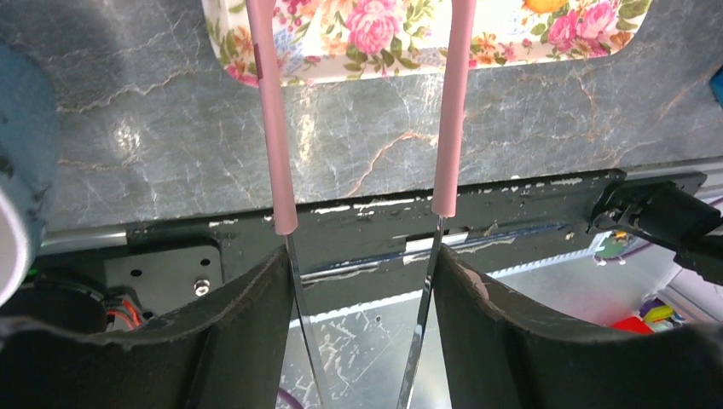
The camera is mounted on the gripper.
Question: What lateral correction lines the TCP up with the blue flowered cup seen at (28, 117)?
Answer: left: 11 centimeters

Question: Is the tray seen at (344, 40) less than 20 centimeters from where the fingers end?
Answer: yes

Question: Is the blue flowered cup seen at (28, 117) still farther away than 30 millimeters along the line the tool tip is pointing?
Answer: no

